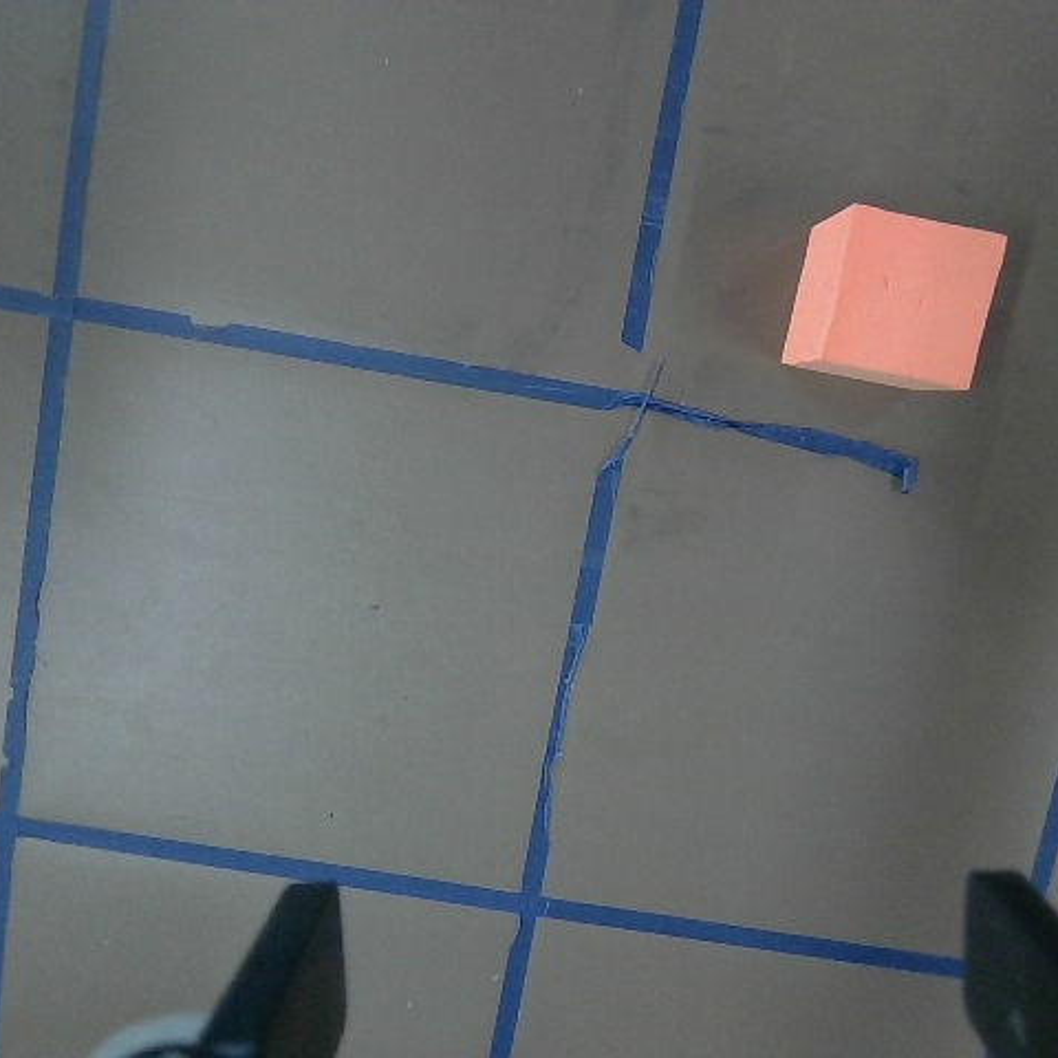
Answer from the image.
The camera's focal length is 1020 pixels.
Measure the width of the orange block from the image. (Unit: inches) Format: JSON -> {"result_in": 3.2}
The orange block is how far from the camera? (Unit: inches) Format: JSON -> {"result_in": 15.2}
